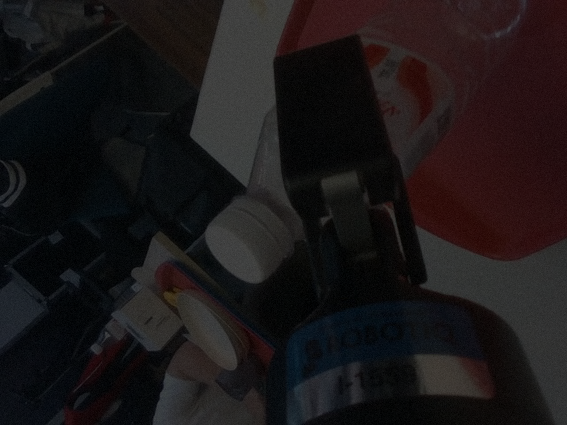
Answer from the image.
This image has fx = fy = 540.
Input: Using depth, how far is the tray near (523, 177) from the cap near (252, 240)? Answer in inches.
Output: 10.4 inches
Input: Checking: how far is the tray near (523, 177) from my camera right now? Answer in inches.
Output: 15.4 inches
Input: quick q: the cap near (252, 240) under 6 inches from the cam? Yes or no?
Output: no
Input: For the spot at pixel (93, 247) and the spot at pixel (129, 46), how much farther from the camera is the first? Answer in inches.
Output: 84.5 inches
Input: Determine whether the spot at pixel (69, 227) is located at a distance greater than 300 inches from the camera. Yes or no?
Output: no
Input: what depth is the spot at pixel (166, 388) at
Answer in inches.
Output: 69.2 inches
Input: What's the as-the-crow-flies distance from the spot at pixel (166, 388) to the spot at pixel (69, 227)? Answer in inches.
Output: 115.6 inches
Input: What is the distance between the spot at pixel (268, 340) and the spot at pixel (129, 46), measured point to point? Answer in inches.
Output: 58.9 inches
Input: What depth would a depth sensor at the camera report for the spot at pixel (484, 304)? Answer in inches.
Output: 20.7 inches
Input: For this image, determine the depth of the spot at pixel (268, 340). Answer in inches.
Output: 47.1 inches
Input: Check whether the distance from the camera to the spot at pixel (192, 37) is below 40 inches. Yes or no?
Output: yes
